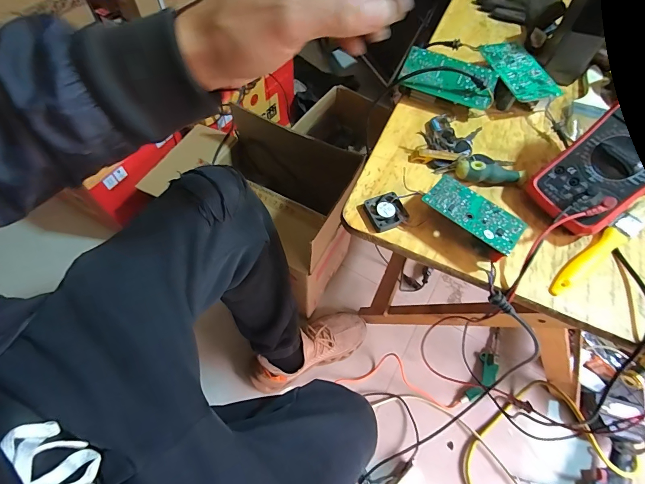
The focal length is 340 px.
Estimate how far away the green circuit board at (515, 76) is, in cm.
47.8
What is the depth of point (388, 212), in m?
0.377
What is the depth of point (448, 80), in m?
0.457
